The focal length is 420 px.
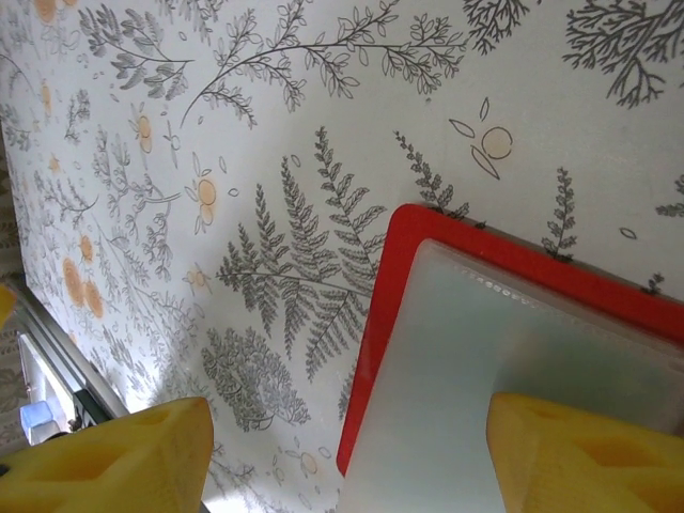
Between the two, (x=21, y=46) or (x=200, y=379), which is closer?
(x=200, y=379)

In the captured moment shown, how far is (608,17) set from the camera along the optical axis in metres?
0.079

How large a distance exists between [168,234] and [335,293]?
11.2 cm

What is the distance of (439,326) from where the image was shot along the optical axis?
0.350 ft

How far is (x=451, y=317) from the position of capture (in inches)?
4.09

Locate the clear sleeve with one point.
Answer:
(502, 374)

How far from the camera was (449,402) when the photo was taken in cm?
11.0

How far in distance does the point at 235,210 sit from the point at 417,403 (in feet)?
0.335

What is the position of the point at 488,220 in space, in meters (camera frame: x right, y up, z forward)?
(0.035, 0.009, 0.103)

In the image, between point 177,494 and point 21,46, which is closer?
point 177,494

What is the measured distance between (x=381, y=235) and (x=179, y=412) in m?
0.071

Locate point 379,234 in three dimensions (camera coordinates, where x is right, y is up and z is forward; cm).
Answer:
(1.0, 0.6, 12.5)

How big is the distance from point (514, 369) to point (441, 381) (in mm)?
21

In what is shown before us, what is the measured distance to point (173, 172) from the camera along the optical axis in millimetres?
195

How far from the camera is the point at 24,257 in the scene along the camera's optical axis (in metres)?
0.417

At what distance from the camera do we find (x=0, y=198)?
1.463ft

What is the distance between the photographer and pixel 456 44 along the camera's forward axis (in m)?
0.099

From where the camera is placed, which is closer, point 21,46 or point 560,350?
point 560,350
